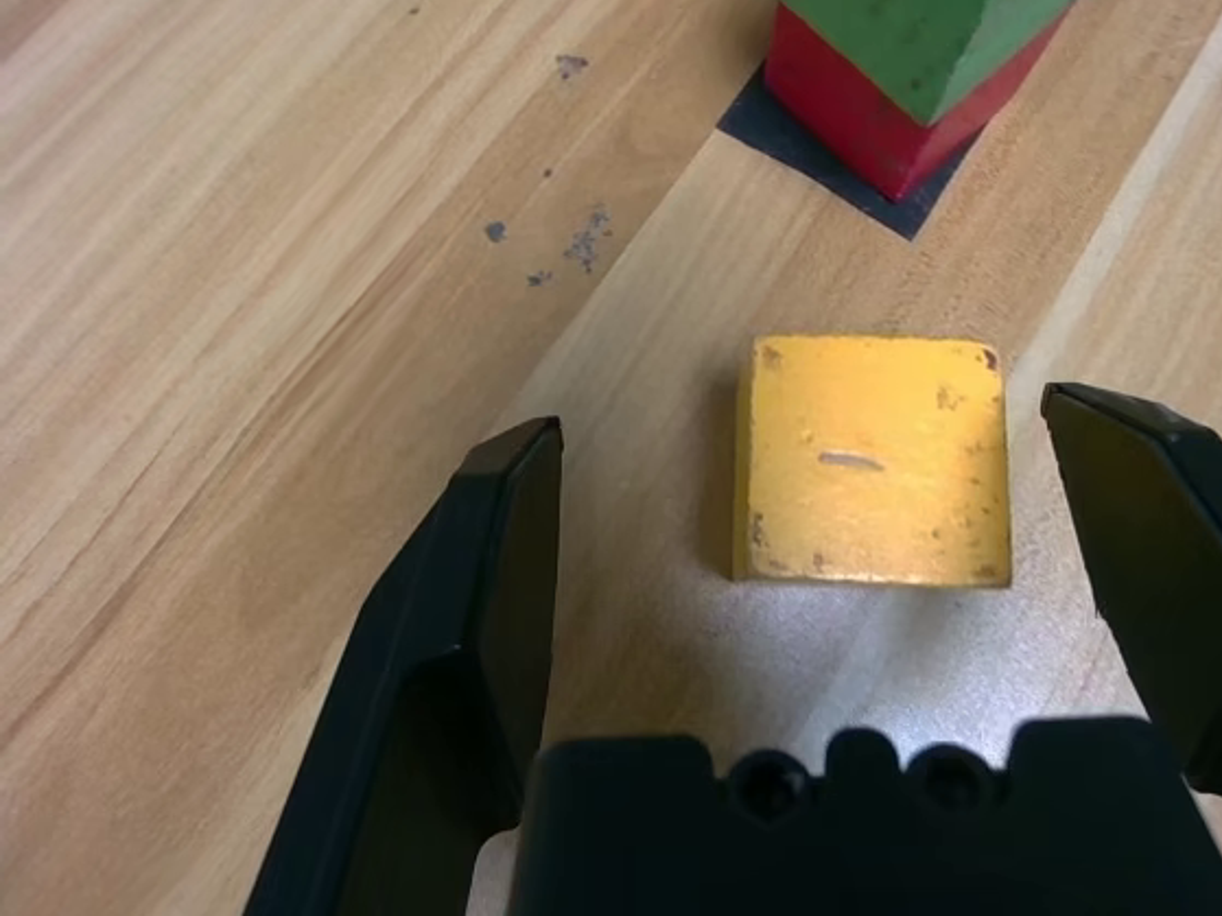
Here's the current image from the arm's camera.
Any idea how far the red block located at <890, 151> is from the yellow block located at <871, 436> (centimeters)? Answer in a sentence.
The distance separating the red block located at <890, 151> and the yellow block located at <871, 436> is roughly 6.7 cm.

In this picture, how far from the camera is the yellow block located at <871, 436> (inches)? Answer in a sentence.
Seen from the camera, the yellow block located at <871, 436> lies at a depth of 5.4 in.

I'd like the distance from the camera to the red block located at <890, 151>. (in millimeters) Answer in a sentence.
From the lens, the red block located at <890, 151> is about 173 mm away.

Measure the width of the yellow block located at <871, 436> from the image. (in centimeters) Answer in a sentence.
Width-wise, the yellow block located at <871, 436> comes in at 4.2 cm.

